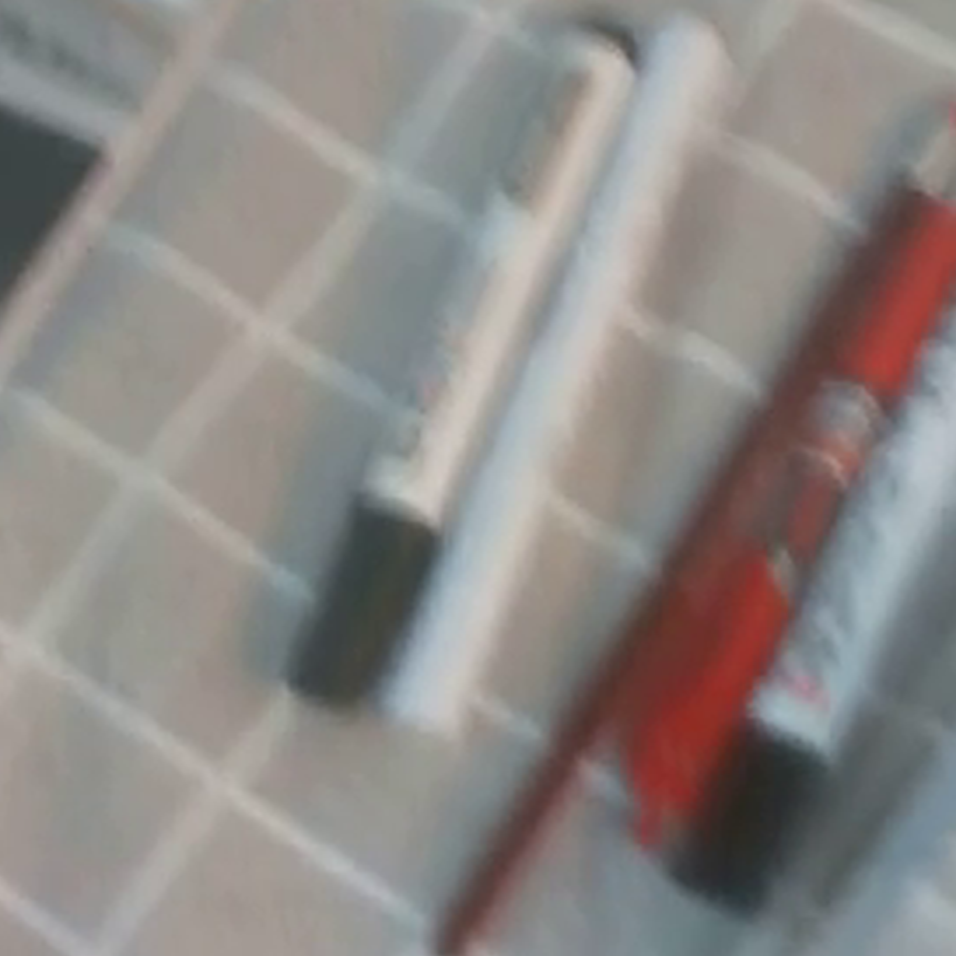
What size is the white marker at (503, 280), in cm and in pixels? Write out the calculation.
Real size ≈ 13.8 cm
Endpoints: (324, 703), (607, 35)
Size in the image = √((607 - 324)² + (703 - 35)²) = 725 px
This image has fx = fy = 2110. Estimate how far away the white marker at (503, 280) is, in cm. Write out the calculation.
Depth = focal length × real size / size in the image = 2110 × 13.8 / 725 = 40.2 cm
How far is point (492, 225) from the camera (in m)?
0.40
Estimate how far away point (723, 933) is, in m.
0.36
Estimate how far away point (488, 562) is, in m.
0.38
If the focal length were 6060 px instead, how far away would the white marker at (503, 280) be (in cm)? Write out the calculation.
Depth = focal length × real size / size in the image = 6060 × 13.8 / 725 = 115.3 cm
